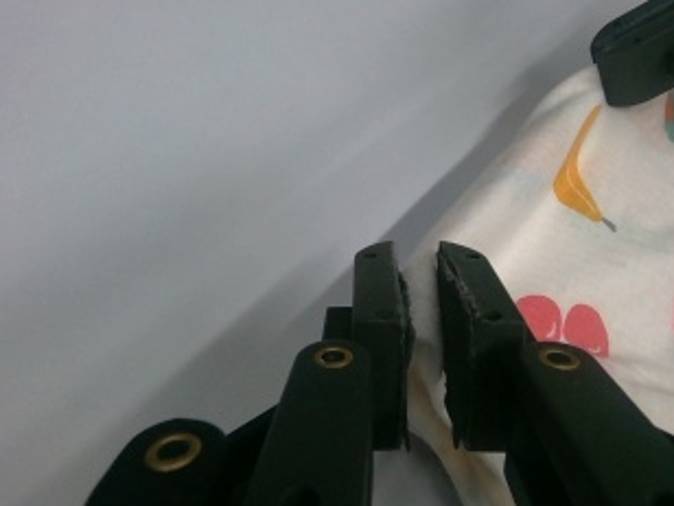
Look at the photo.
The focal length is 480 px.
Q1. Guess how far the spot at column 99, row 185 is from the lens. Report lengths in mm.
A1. 146 millimetres or so.

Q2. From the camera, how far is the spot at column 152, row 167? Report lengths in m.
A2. The camera is 0.152 metres from the spot at column 152, row 167.

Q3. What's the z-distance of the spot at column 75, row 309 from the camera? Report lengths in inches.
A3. The depth is 4.9 inches.

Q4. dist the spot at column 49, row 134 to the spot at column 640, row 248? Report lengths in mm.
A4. roughly 191 millimetres

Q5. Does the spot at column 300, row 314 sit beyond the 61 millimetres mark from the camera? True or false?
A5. true

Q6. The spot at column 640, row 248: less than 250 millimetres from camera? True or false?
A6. true

